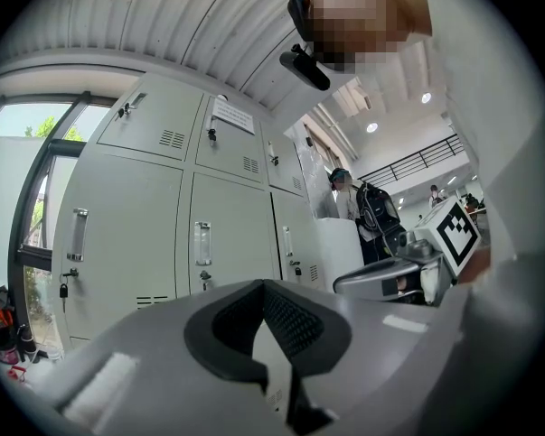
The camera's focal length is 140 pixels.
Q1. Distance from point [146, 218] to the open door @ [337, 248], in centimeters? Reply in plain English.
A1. Taking depth into account, the open door @ [337, 248] and point [146, 218] are 80.0 cm apart.

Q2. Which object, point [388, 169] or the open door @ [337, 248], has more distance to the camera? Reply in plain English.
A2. Given point [388, 169] and the open door @ [337, 248], the farther one from the lens is point [388, 169].

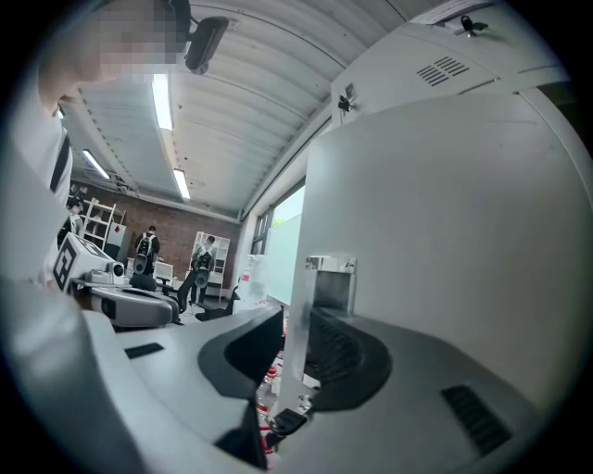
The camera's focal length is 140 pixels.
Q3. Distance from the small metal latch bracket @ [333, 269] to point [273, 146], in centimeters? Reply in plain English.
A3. Taking depth into account, point [273, 146] and the small metal latch bracket @ [333, 269] are 225.8 cm apart.

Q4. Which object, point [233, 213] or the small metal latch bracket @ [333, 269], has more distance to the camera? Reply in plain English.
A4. Given point [233, 213] and the small metal latch bracket @ [333, 269], the farther one from the lens is point [233, 213].

